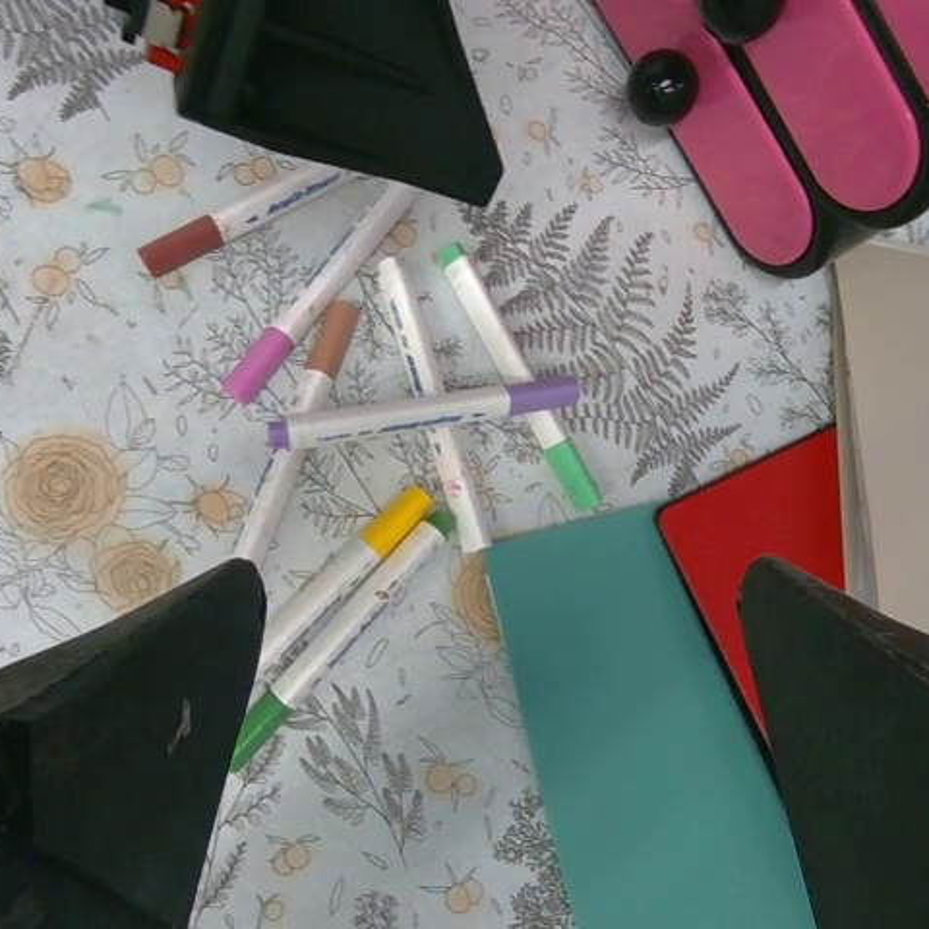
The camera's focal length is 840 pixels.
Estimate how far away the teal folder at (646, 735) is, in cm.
36.2
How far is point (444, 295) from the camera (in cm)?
35.0
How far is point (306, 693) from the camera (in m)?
0.312
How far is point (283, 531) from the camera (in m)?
0.323
